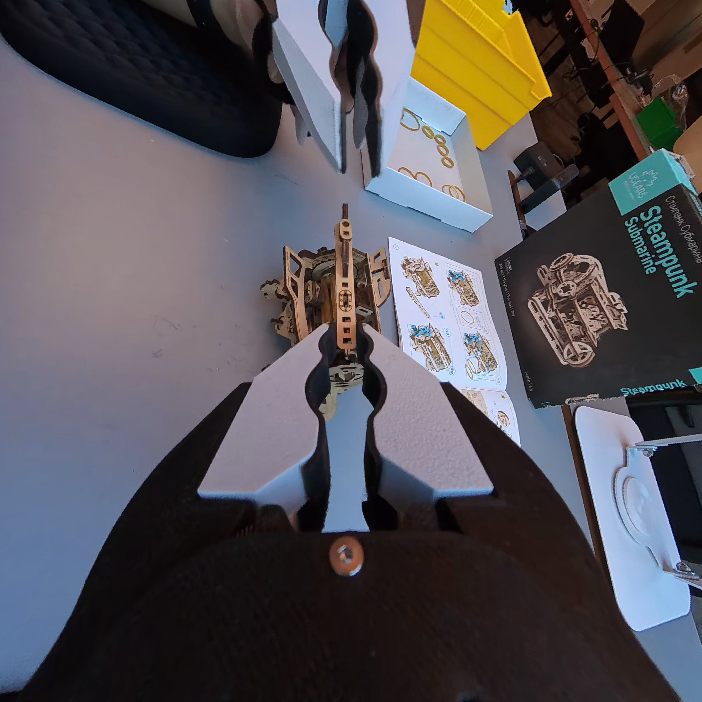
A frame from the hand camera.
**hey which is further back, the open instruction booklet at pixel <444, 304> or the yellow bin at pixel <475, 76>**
yellow bin

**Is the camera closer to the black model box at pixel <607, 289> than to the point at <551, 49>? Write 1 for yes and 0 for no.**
1

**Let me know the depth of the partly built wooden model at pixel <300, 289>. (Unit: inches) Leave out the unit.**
6.8

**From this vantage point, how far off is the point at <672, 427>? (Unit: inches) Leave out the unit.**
37.9

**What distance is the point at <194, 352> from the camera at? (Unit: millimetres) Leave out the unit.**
189

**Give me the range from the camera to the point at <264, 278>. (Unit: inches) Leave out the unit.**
9.0

